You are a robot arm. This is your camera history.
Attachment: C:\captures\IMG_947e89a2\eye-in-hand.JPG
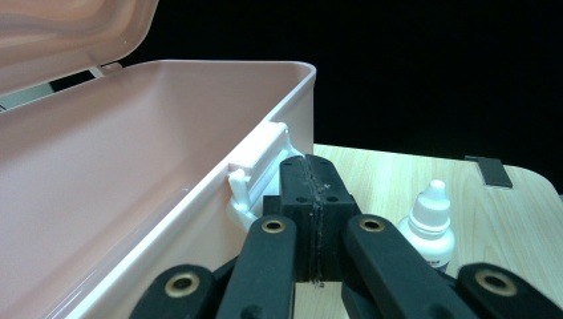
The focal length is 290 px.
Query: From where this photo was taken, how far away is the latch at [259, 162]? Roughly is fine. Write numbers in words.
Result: Eighty-six millimetres
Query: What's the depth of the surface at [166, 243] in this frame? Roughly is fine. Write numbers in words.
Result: Sixty-six millimetres
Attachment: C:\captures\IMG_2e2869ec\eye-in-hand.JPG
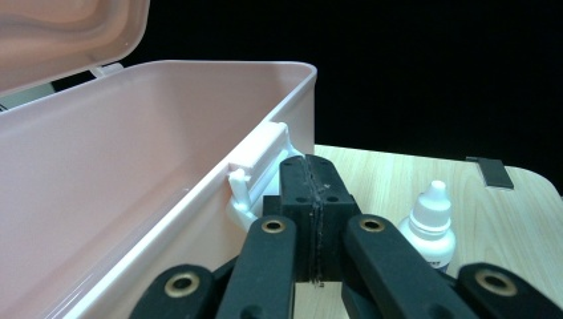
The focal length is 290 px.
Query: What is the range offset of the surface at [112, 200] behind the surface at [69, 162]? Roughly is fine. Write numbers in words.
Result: Thirty-two millimetres
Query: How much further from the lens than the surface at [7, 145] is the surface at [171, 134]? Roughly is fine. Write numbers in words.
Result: One hundred eight millimetres
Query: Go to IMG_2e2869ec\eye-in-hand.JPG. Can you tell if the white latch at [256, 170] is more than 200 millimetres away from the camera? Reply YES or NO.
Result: NO
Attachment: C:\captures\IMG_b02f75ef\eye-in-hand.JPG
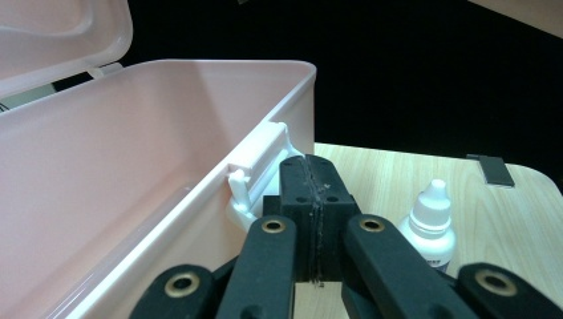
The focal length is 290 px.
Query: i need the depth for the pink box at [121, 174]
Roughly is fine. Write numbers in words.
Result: Two hundred thirty-one millimetres
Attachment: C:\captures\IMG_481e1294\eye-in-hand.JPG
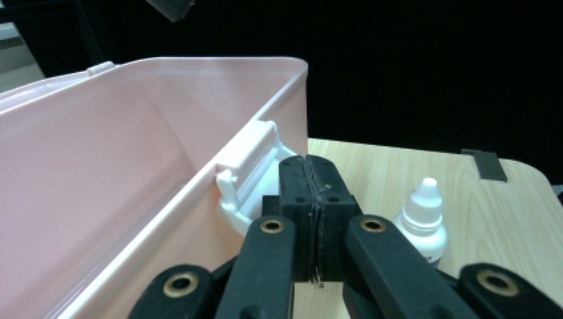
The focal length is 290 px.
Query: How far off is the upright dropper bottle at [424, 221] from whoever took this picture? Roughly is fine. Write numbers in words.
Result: One hundred fifty-two millimetres
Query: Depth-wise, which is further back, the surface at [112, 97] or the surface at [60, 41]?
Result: The surface at [60, 41]
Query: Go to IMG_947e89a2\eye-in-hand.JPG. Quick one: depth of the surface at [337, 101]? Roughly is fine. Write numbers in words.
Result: Seven hundred nine millimetres
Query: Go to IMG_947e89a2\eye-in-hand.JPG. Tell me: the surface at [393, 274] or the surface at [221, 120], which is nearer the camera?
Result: The surface at [393, 274]
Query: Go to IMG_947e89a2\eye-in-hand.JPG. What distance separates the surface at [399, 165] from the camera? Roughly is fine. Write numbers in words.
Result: Three hundred five millimetres
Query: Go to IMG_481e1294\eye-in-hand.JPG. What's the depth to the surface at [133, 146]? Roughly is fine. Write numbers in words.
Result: Two hundred forty-three millimetres
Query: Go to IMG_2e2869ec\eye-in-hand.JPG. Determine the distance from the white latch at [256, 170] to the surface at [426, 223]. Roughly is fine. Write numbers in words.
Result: One hundred twelve millimetres
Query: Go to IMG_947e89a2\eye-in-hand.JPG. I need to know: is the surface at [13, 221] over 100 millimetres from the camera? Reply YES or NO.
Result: YES
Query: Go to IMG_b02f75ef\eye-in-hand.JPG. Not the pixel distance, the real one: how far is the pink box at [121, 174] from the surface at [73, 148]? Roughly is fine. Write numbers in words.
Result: Forty-three millimetres
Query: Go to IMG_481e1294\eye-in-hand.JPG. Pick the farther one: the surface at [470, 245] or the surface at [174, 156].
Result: The surface at [174, 156]
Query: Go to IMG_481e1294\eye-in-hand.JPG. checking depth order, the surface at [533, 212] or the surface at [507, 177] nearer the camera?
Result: The surface at [533, 212]
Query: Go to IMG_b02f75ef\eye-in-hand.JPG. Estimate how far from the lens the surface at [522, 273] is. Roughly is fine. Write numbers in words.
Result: One hundred eighty-nine millimetres
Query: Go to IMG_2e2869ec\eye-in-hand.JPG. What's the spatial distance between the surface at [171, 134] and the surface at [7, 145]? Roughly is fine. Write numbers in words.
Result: One hundred twenty-one millimetres
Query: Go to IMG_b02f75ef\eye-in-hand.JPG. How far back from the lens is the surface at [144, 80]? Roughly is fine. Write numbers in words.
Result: Two hundred thirty-seven millimetres
